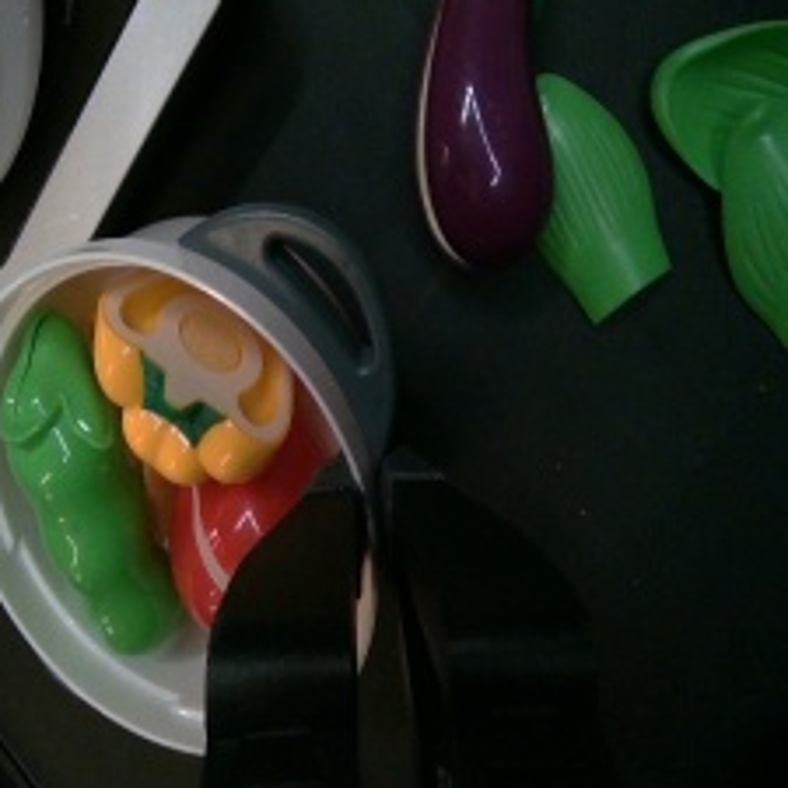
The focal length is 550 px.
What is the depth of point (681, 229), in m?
0.161
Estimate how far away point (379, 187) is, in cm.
18.2
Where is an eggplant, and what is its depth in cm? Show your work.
Pixel: (485, 155)
Edge pixels: (422, 110), (541, 110)
Span in the image = 541 − 422 = 119 px
Actual span ≈ 3.1 cm
Depth = focal length × actual span ÷ span in the image = 550 × 3.1 ÷ 119 = 14.3 cm
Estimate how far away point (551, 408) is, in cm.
17.9
